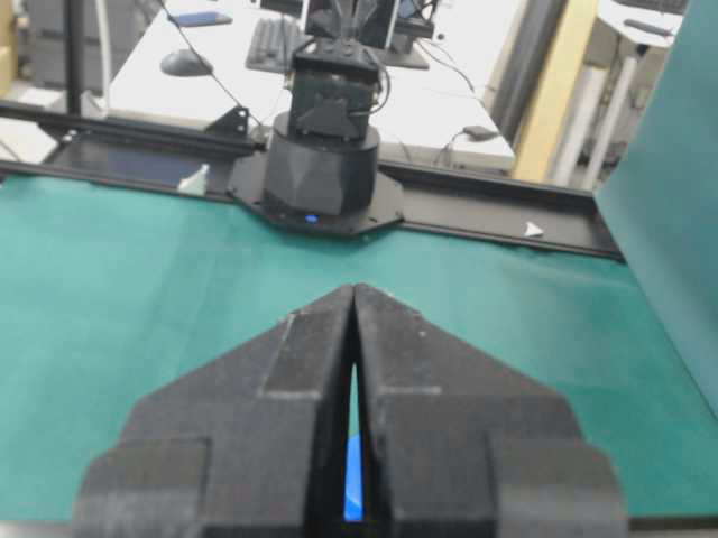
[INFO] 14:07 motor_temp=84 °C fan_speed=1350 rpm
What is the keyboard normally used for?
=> Typing on a computer.
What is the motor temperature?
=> The motor temperature is 84 °C.
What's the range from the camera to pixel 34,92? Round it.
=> The distance from the camera to pixel 34,92 comes out to 100 inches.
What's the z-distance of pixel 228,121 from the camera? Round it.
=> The camera sees pixel 228,121 at a depth of 38 inches.
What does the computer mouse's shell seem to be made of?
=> It seems to be made of plastic.
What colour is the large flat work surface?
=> The work surface is green.
